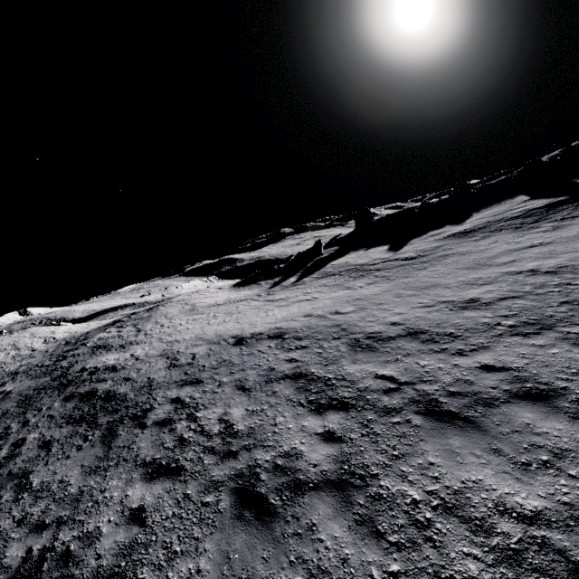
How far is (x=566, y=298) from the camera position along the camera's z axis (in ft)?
29.3

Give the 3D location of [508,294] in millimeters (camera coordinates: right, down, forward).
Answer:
(7975, 181, 10523)

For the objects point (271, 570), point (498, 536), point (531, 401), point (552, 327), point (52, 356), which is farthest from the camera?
point (52, 356)

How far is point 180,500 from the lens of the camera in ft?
19.1

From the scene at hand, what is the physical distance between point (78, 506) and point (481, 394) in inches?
358

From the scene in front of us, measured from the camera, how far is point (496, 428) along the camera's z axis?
5258 millimetres

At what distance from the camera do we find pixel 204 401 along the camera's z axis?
9203mm

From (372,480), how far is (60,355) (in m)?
23.4

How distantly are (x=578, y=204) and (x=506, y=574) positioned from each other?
25.6m

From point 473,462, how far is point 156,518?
585cm

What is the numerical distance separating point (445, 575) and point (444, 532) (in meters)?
0.51

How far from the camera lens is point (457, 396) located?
628 cm

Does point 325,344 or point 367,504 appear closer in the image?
point 367,504

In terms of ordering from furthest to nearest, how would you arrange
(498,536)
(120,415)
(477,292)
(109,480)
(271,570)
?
(477,292) → (120,415) → (109,480) → (271,570) → (498,536)

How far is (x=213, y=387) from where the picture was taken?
32.6ft

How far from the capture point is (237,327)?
1631 centimetres

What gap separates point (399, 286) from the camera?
52.9ft

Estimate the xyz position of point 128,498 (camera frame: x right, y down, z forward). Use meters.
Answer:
(-3.45, 4.48, 6.22)

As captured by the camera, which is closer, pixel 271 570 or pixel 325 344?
pixel 271 570

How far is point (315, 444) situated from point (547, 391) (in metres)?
4.73

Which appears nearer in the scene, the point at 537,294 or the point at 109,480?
the point at 109,480

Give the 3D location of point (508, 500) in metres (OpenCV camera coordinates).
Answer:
(3.11, 3.00, 4.11)

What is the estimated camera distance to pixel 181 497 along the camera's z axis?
232 inches
